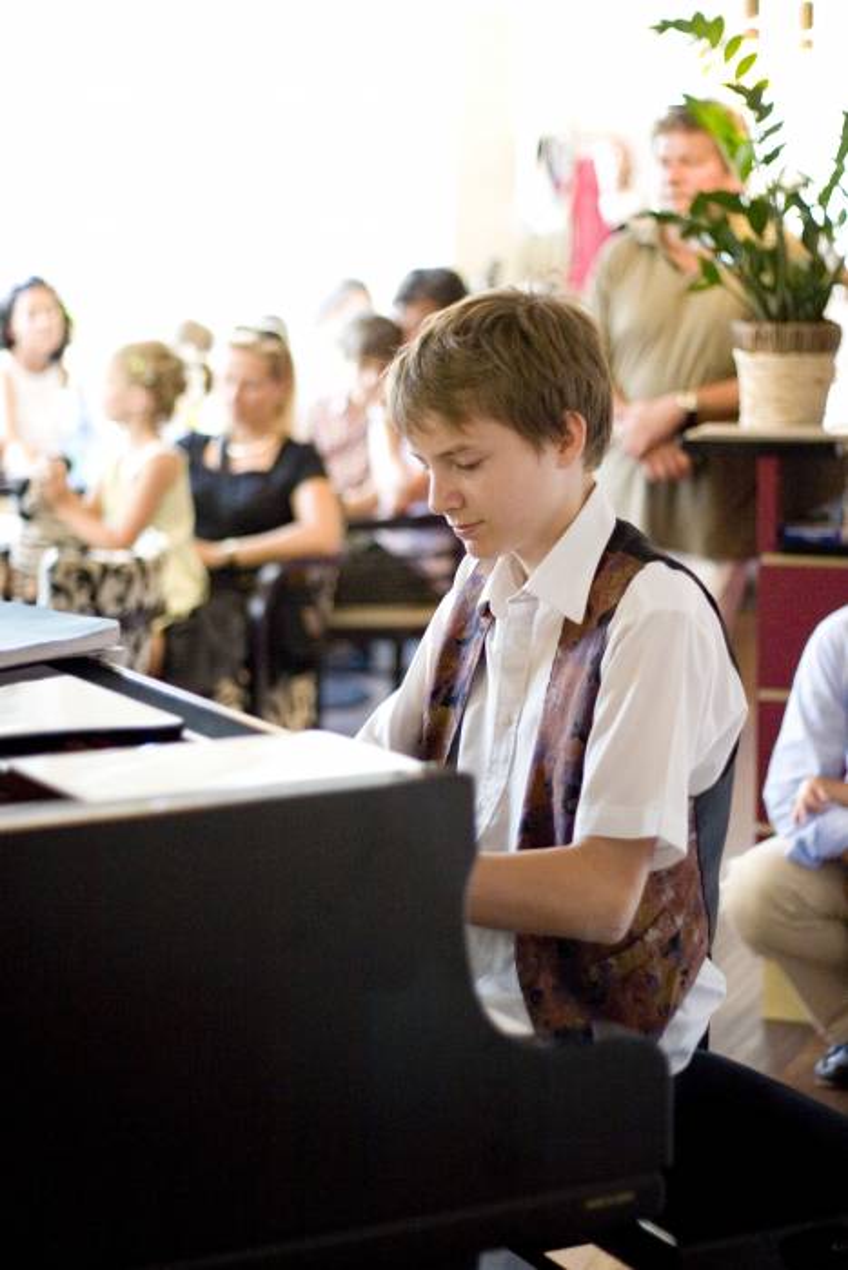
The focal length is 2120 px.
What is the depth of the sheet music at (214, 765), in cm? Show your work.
Opposite edges: (33, 783), (405, 757)
Physical span: about 24.7 cm
Span in the image = sqrt((405 - 33)^2 + (783 - 757)^2) = 373 px
Distance = focal length * physical span / span in the image = 2120 * 24.7 / 373 = 140.4 cm
